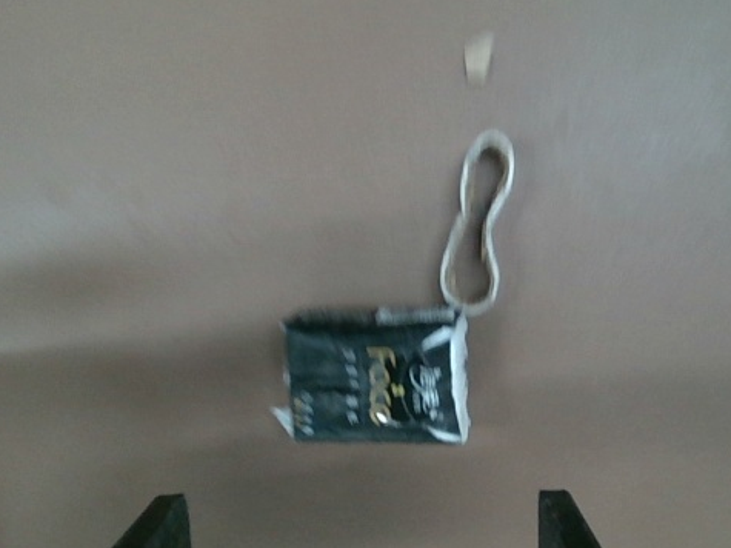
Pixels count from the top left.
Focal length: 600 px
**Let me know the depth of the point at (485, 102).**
~25 centimeters

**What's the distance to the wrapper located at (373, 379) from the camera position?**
~23 centimeters

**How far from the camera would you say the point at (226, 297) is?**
~28 centimeters

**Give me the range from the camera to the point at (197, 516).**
~29 centimeters

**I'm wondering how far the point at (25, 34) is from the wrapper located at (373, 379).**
~23 centimeters

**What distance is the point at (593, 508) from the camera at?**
~25 centimeters

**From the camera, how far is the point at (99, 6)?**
~28 centimeters

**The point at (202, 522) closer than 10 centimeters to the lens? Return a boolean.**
false

